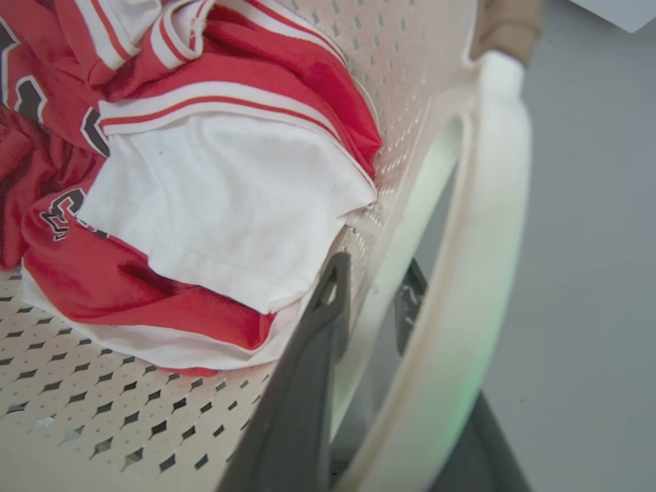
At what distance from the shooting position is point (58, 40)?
208 millimetres

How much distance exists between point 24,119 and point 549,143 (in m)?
0.471

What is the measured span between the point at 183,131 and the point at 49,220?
0.107 metres

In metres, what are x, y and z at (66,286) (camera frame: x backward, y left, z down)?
(-0.223, 0.160, 0.025)

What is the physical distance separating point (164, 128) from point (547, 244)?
1.234 ft

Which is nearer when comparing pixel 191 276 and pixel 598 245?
pixel 191 276

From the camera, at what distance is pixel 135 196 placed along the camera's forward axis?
0.205 meters

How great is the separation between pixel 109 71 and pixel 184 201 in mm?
83

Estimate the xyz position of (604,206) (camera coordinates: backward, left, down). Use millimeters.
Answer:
(-355, -319, -46)

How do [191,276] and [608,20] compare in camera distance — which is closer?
[191,276]

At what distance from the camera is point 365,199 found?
0.190 m

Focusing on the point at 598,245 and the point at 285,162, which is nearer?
the point at 285,162

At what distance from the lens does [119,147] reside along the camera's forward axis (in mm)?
205

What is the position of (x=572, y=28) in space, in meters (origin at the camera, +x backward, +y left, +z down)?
(-0.360, -0.288, -0.259)

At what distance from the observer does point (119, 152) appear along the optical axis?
8.08 inches

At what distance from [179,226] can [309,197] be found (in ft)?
0.245

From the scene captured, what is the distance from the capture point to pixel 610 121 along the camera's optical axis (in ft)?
1.168

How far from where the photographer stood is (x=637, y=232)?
1.152 ft

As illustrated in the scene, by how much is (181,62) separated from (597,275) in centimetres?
43.4

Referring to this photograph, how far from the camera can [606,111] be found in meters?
0.357

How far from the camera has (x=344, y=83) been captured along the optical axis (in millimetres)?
203
